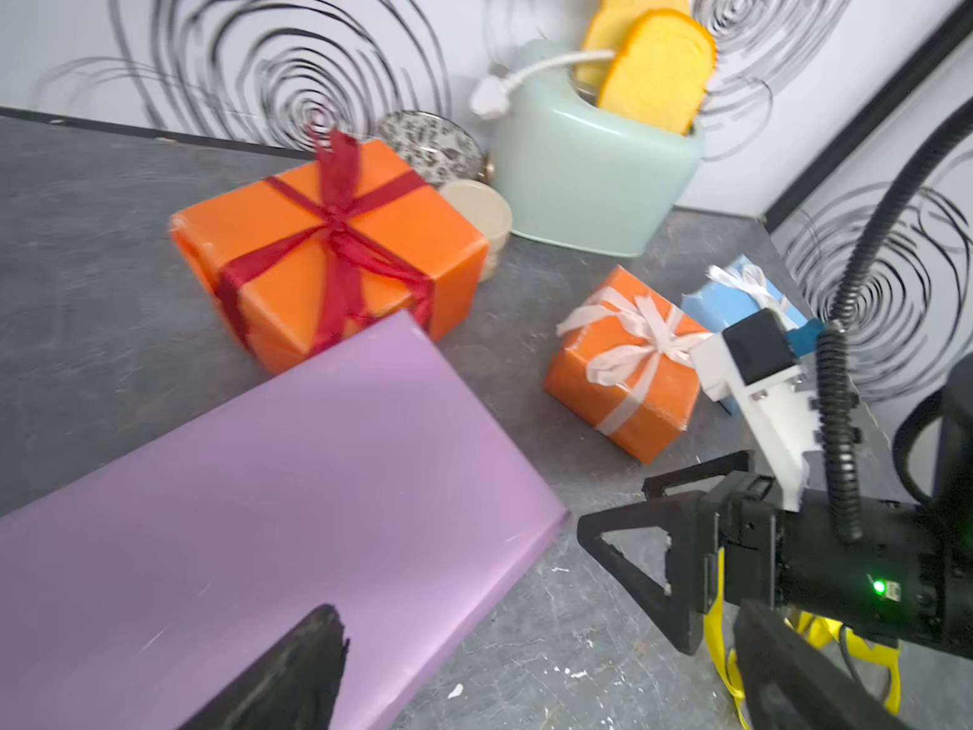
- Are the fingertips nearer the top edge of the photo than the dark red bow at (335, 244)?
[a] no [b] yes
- a
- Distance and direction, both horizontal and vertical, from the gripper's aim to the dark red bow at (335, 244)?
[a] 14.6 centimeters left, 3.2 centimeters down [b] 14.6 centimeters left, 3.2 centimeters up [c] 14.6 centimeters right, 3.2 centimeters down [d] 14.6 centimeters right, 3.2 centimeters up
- b
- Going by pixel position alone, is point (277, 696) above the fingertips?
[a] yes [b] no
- b
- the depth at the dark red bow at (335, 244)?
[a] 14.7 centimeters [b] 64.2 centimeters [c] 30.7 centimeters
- c
